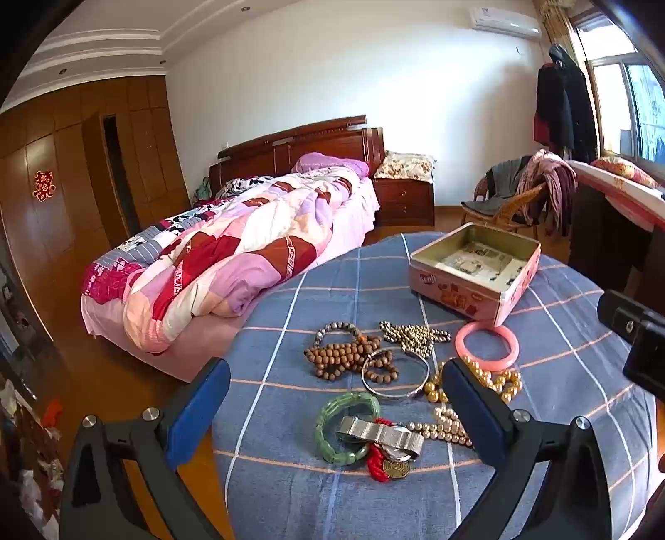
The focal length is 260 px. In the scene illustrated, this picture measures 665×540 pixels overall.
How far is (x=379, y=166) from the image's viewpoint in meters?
2.086

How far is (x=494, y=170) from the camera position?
4.084 ft

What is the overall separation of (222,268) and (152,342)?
0.375 metres

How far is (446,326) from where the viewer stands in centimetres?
29.0

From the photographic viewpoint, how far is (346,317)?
1.106ft

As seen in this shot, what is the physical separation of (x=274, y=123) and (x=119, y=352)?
8.490ft

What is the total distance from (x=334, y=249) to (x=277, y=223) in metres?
0.288

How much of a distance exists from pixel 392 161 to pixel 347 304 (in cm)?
206.7

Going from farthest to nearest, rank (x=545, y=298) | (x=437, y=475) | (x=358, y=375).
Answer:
1. (x=545, y=298)
2. (x=358, y=375)
3. (x=437, y=475)

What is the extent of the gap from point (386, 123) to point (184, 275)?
7.343 feet

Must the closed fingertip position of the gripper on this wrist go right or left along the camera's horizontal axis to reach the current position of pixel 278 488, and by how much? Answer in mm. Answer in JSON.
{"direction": "left", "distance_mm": 44}

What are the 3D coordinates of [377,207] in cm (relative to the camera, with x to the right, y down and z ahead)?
(36.4, -68.5, 213.2)

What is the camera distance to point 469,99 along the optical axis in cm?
168.0

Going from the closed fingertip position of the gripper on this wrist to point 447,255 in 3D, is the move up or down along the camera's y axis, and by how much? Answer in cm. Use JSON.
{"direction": "up", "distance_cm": 8.8}

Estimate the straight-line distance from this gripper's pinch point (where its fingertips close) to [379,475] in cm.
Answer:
11.5

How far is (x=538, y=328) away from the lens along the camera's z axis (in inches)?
9.54

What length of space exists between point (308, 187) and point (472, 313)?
3.532 ft

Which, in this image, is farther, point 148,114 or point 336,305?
point 148,114

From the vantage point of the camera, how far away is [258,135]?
240.8cm

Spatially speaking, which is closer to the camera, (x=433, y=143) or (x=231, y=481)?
(x=231, y=481)

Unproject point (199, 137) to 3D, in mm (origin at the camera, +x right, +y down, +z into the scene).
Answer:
(-1748, -1924, 2550)

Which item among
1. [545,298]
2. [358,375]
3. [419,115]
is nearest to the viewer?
[358,375]

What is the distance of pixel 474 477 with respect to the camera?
0.435 feet

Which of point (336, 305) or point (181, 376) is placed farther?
point (181, 376)

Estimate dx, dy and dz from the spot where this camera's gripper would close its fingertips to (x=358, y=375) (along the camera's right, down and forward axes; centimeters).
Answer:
(2.4, 5.7, 12.3)

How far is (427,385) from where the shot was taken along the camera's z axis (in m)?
0.216

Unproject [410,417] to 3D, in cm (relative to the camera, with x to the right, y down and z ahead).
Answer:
(6.7, 11.6, 19.9)
